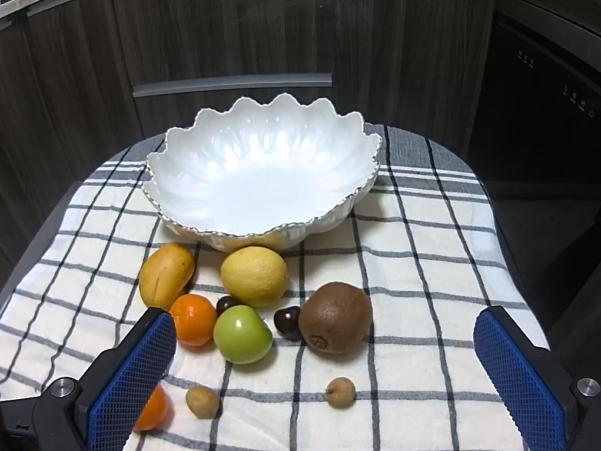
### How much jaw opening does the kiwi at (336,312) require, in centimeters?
6.1 cm.

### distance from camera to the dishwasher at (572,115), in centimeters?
47.7 cm.

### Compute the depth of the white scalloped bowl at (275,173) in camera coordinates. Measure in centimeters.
47.9 cm.

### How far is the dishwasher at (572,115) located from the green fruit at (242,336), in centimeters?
56.7 cm.

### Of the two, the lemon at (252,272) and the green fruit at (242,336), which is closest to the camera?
The green fruit.

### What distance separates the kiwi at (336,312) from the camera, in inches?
10.6 in.

